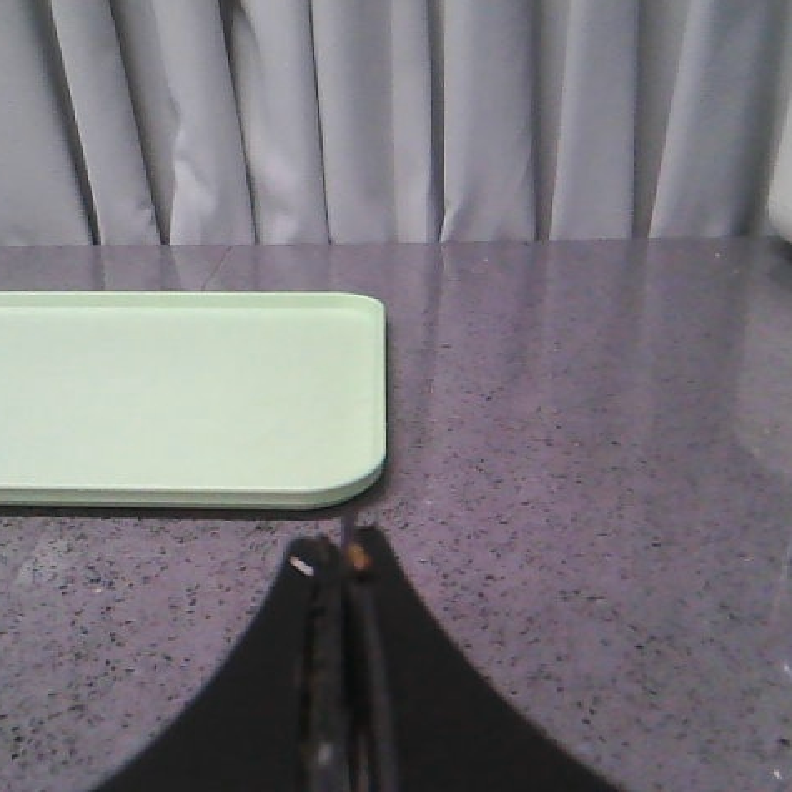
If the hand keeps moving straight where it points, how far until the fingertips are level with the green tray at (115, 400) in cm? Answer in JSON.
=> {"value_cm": 29.1}
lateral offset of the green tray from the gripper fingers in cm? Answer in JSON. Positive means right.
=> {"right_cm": -11.2}
